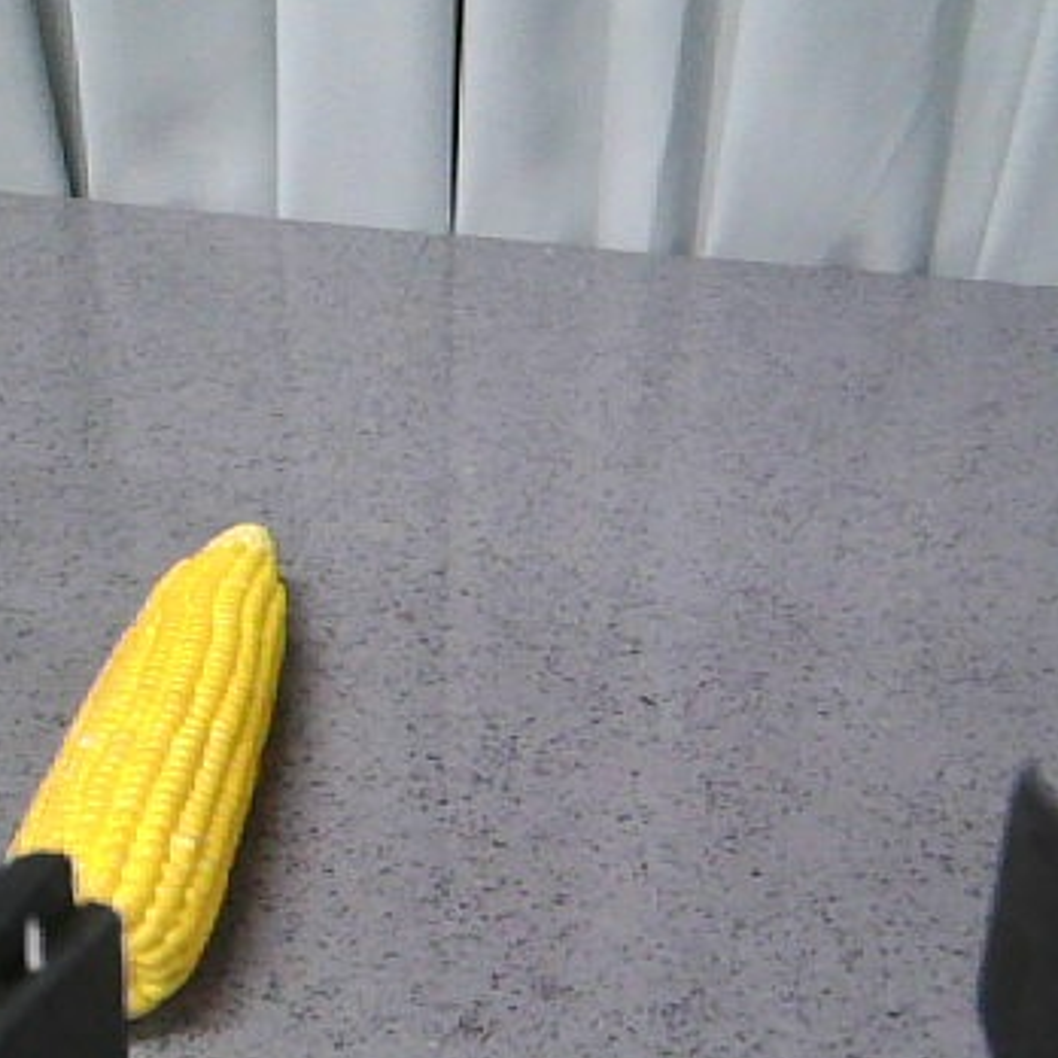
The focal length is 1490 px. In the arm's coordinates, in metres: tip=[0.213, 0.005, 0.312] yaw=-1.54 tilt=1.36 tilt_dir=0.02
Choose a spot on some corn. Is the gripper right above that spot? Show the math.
Corn: pixel (144, 791)
Going straight down, the gripper lands: below the image
Error right in the image ≈ -0.089 m
Error up in the image ≈ 0.187 m
Image right, in the arm's axes = (cos(yaw), sin(yaw)) = (cos(-1.54), sin(-1.54)) = (0.031, -1.000)
Image up, in the arm's axes = (-sin(yaw), cos(yaw)) = (1.000, 0.031)
Move = error right * image right + error up * image up = -0.089 * (0.031, -1.000) + 0.187 * (1.000, 0.031) = (0.184, 0.095) m
Goal = tip + move = (0.213, 0.005) + (0.184, 0.095) = (0.397, 0.100) m
Distance to move = sqrt(0.184^2 + 0.095^2) = 0.207 m
Lined up (within 0.02 m)? 0.207 >= 0.02, so no
